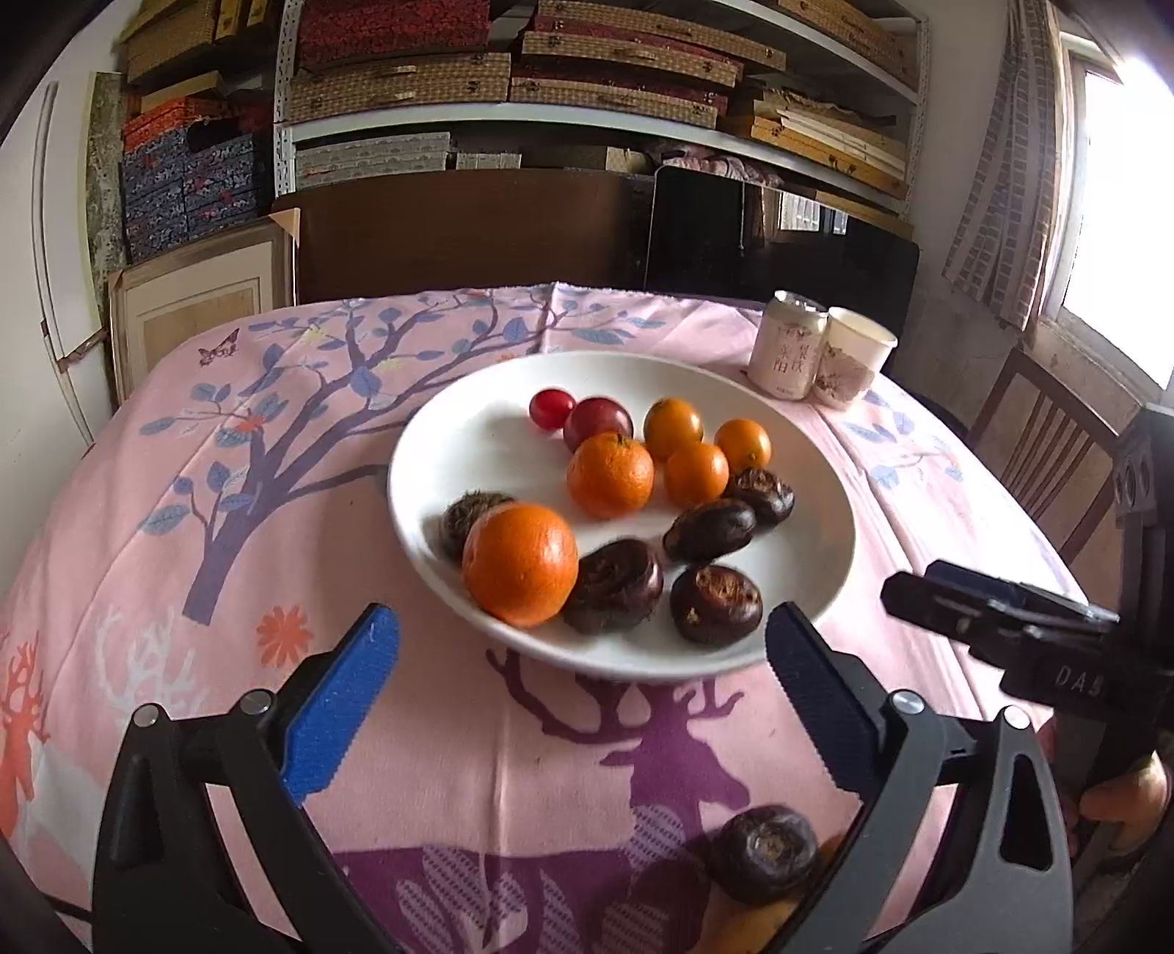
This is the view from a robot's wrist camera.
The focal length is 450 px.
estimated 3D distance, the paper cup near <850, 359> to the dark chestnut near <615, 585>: 32.8 cm
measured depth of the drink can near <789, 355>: 35.7 cm
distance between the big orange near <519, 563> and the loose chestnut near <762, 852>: 13.5 cm
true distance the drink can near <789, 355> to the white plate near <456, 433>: 28.7 cm
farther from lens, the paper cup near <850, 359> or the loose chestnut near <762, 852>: The paper cup
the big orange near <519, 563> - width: 4.2 cm
